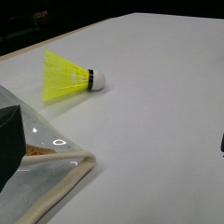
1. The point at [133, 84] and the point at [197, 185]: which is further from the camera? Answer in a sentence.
The point at [133, 84] sits farther back.
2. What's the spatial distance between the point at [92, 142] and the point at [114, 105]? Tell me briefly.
Somewhere around 6.5 cm.
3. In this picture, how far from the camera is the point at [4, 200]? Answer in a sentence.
The point at [4, 200] sits about 14.8 cm away.
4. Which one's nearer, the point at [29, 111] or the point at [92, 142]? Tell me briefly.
the point at [92, 142]
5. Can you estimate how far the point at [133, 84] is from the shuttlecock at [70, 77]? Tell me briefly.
Roughly 8.7 cm.
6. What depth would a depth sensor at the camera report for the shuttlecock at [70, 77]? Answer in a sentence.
Its depth is about 24.7 cm.
